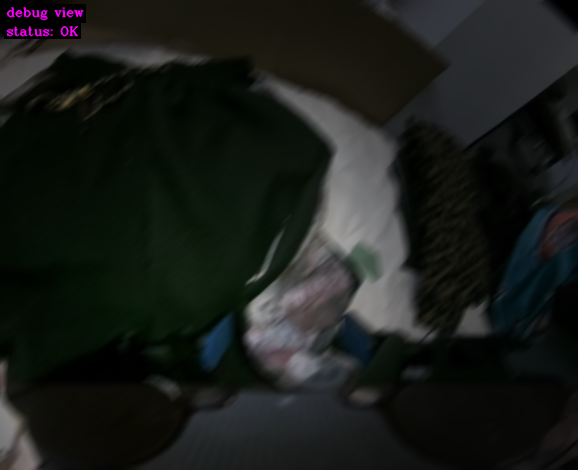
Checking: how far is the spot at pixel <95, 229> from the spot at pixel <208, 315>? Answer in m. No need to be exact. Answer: 0.12m
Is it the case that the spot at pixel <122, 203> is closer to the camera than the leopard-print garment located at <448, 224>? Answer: yes
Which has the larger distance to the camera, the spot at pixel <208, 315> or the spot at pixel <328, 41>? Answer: the spot at pixel <328, 41>
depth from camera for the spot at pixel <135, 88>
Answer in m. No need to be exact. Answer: 0.22m
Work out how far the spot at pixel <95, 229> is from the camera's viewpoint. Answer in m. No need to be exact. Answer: 0.17m
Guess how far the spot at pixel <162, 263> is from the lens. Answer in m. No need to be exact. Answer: 0.19m
